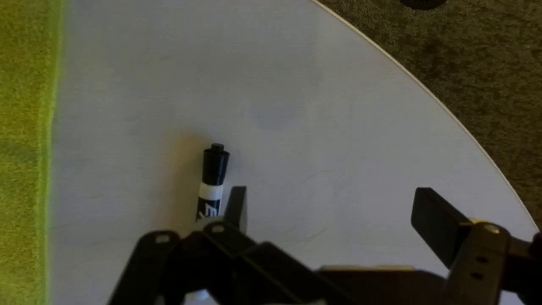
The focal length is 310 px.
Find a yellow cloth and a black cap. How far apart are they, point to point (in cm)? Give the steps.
Yellow cloth: at (31, 22), depth ≈ 19.8 cm
Black cap: at (215, 155), depth ≈ 21.8 cm
Difference in the image plane ≈ 14.2 cm
Depth difference = 21.8 - 19.8 = 2.0 cm
Total distance = √(difference in the image plane² + depth difference²) = √(14.2² + 2.0²) = 14.3 cm
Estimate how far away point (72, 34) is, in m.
0.203
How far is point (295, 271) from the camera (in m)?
0.086
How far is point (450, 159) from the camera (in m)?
0.252
